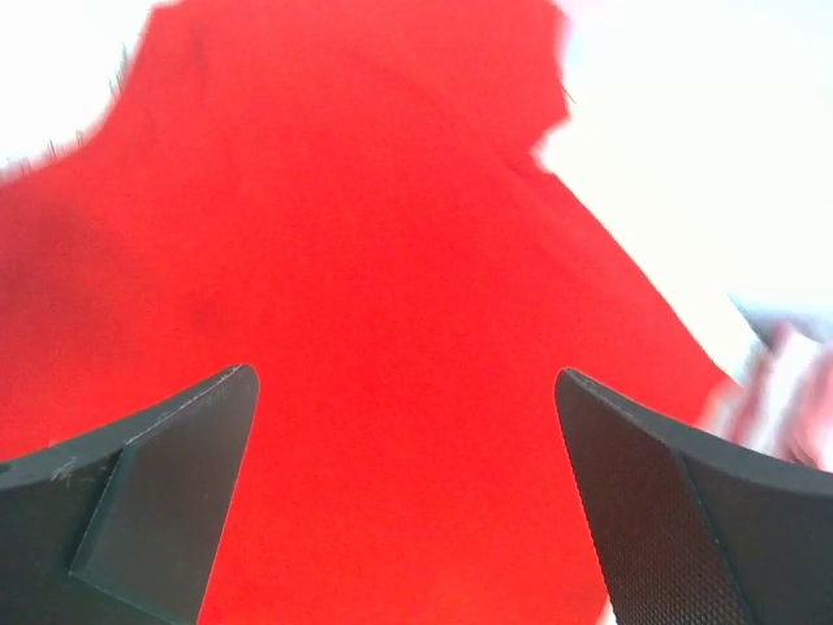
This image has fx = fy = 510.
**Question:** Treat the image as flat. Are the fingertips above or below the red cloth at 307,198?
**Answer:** below

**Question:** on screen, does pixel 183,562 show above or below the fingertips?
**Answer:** below

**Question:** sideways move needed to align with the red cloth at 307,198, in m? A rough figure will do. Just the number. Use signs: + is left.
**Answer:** 0.07

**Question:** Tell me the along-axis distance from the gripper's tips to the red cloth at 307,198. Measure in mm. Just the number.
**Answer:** 194

